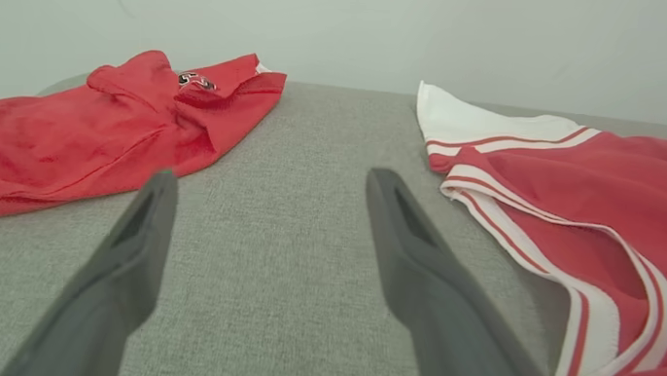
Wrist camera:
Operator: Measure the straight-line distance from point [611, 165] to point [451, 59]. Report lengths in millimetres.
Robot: 307
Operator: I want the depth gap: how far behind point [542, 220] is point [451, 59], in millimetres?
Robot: 320
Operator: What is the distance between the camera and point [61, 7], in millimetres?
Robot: 588
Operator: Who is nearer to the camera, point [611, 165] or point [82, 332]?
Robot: point [82, 332]
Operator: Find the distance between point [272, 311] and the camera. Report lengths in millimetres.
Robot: 238
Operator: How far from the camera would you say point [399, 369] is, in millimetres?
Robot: 225
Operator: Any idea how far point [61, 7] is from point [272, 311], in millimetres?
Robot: 578
